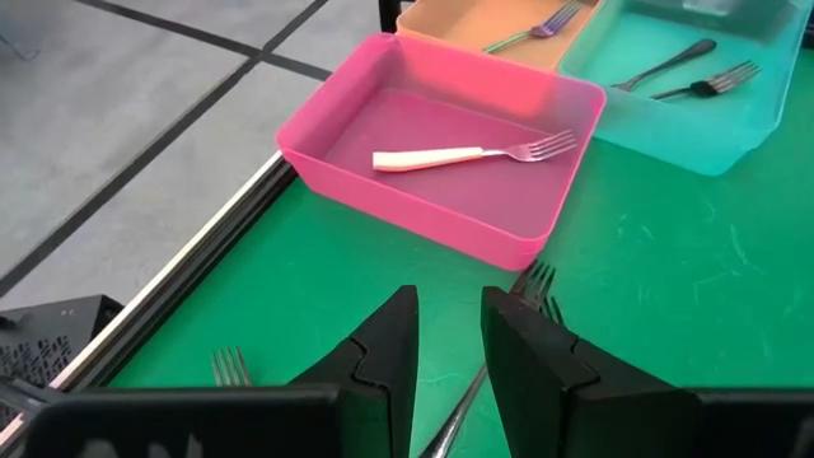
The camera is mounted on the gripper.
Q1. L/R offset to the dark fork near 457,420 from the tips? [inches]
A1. right: 1

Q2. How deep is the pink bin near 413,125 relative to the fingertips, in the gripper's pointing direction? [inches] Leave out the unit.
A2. 15

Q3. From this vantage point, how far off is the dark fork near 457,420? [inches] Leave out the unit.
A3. 12

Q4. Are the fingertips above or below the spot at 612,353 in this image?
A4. above

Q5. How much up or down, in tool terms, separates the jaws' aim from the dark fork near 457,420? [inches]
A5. down: 7

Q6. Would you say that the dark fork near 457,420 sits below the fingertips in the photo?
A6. yes

